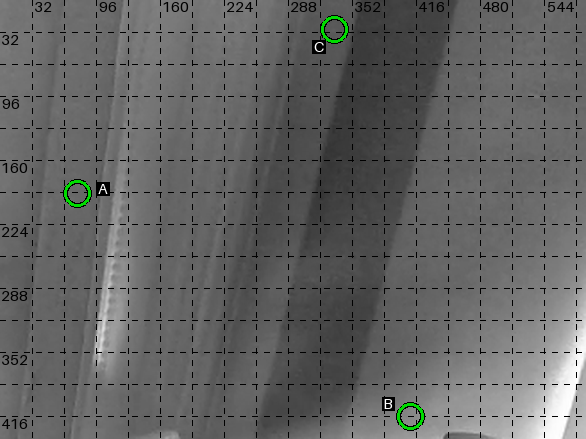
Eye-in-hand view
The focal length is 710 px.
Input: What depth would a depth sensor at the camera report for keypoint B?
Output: 0.11 m
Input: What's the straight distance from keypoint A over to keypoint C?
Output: 0.04 m
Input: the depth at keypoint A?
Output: 0.09 m
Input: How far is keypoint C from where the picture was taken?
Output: 0.09 m
